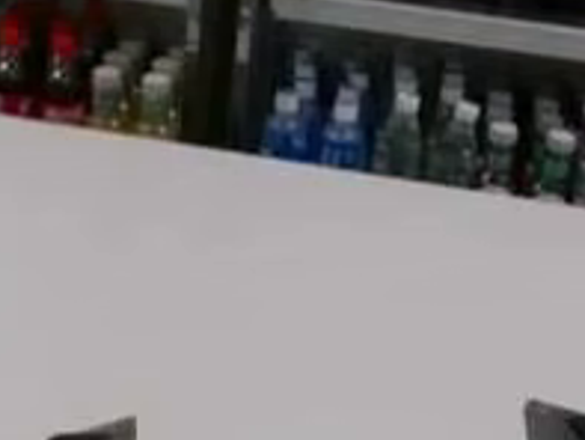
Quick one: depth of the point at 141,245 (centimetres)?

50.2

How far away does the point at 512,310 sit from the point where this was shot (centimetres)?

48.8

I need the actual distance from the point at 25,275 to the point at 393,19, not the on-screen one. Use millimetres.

902

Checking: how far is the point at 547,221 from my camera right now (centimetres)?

58.3

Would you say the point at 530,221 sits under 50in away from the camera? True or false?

true

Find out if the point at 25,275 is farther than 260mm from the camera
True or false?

true

